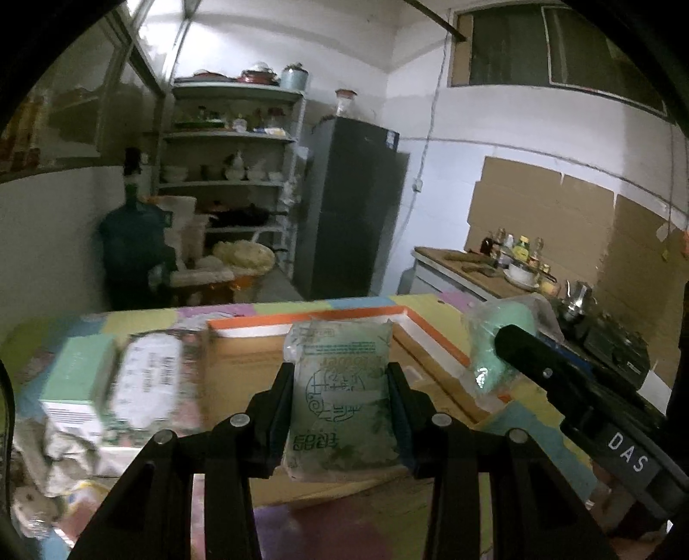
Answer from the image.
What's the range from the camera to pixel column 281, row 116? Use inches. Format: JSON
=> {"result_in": 66.0}
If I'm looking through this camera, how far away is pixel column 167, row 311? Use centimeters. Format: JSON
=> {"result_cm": 34.1}
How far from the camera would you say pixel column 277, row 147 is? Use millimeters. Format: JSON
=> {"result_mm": 1803}
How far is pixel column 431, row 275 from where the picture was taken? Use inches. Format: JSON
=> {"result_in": 47.2}
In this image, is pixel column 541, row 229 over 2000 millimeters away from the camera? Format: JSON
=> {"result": false}
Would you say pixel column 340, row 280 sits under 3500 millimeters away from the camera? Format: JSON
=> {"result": true}
